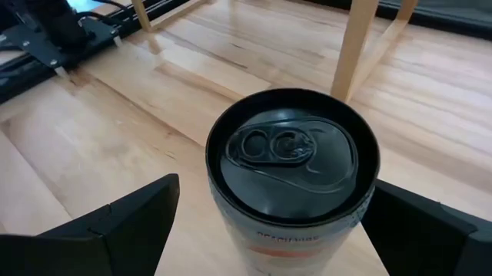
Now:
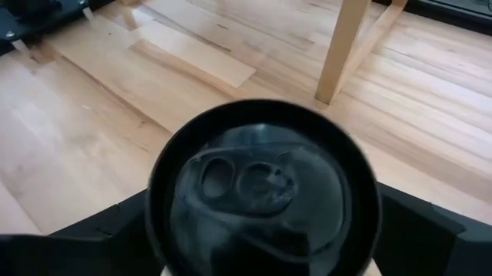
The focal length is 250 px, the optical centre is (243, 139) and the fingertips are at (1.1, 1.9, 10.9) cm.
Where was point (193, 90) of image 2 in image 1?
[212, 103]
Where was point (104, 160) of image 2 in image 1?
[136, 167]
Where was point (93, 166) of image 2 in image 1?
[126, 173]
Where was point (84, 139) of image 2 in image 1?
[117, 150]
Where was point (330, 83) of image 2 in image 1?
[341, 91]
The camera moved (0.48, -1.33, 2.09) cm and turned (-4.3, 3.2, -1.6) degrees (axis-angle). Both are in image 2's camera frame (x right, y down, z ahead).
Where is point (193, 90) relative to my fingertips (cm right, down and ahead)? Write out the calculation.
In image 1: (212, 103)
Lens distortion: small
With the camera's turn undone = (212, 103) rotated by (4.3, -3.2, 1.6) degrees = (198, 82)
Parallax in y = 82 − 90 = -8 px, too small to triangulate
Estimated depth ≈ 30.0 cm
Right of the camera = (x − centre x) × depth ÷ focal length = (193 − 243) × 30.0 ÷ 250 = -6.0 cm
Down from the camera = (y − centre y) × depth ÷ focal length = (90 − 139) × 30.0 ÷ 250 = -5.9 cm
Offset = (right, down, depth) − fingertips = (-6.0, -5.9, 30.0) − (1.1, 1.9, 10.9) = (-7.1, -7.8, 19.1) cm
Between the fingers? no
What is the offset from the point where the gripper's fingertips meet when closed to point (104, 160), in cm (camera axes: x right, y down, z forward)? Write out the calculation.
In image 1: (136, 167)
Lens distortion: small
With the camera's turn undone = (136, 167) rotated by (4.3, -3.2, 1.6) degrees = (119, 145)
Parallax in x = 119 − 104 = 15 px
Pixels from centre = 119 − 243 = -124 px
Depth = (focal length × move right − pixels from centre × move ahead) ÷ parallax = (250 × 0.48 − (-124) × 2.09) ÷ 15 = (120 − (-259.16)) ÷ 15 = 379.16 ÷ 15 = 25.3 cm
Right of the camera = (x − centre x) × depth ÷ focal length = (104 − 243) × 25.3 ÷ 250 = -14.1 cm
Down from the camera = (y − centre y) × depth ÷ focal length = (160 − 139) × 25.3 ÷ 250 = 2.1 cm
Offset = (right, down, depth) − fingertips = (-14.1, 2.1, 25.3) − (1.1, 1.9, 10.9) = (-15.2, 0.2, 14.4) cm
Between the fingers? no
